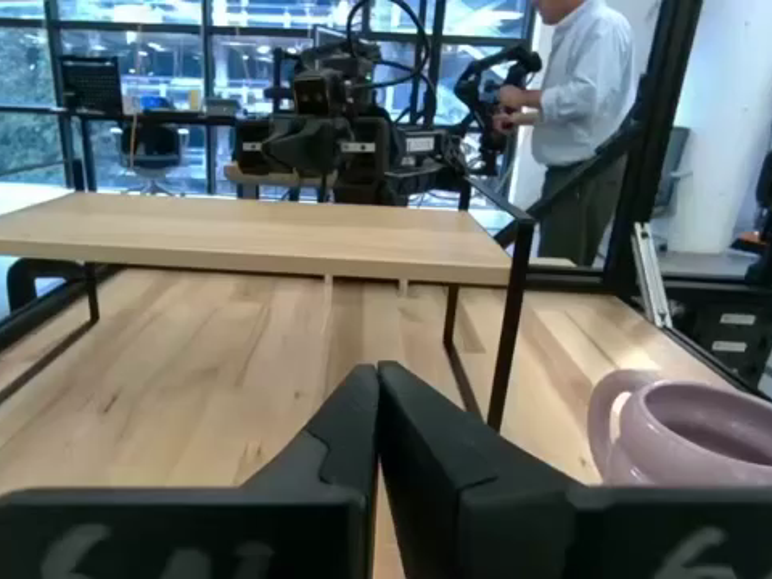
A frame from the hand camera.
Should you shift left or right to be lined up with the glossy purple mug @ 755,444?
Right
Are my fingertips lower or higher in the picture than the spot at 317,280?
Lower
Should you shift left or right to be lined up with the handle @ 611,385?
Right
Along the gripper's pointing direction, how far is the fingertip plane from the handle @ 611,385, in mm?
Around 198 mm
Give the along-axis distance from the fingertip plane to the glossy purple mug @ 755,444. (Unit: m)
Around 0.131 m
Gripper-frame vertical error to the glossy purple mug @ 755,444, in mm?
Down by 111 mm
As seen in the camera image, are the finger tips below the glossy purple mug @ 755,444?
No
